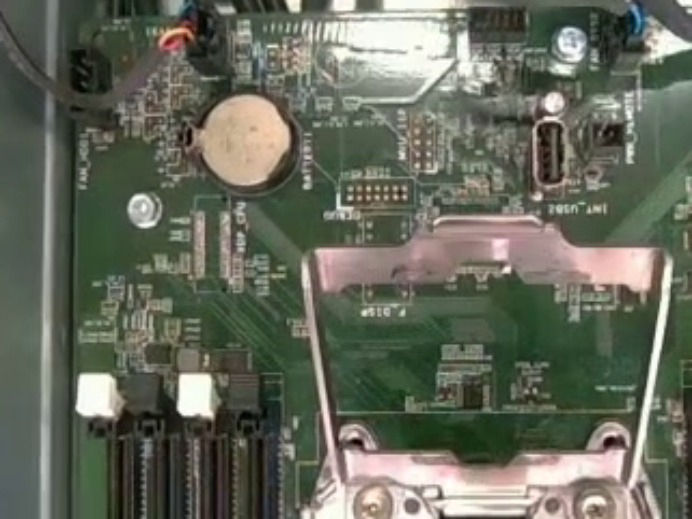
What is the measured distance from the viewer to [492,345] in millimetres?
183

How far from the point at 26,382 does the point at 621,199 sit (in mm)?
131

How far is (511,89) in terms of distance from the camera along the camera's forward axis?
187 millimetres

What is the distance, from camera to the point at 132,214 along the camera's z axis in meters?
0.196

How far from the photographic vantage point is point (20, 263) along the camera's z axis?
18.4 centimetres

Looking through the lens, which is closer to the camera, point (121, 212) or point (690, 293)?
point (690, 293)

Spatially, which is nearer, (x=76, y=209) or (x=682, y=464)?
(x=682, y=464)

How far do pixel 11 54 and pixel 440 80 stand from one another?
0.281 feet

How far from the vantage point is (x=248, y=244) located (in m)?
0.193

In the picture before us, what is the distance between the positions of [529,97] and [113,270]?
100 millimetres

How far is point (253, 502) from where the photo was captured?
7.31 inches

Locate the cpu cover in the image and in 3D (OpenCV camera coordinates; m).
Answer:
(483,263), at (0.030, 0.001, 0.184)

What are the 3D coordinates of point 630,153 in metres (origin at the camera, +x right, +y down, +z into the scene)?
(0.062, -0.023, 0.183)

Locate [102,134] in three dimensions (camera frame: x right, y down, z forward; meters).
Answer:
(-0.054, -0.028, 0.200)

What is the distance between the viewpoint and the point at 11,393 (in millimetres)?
179

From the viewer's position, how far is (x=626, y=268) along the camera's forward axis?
17.9cm

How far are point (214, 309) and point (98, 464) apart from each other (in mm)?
42
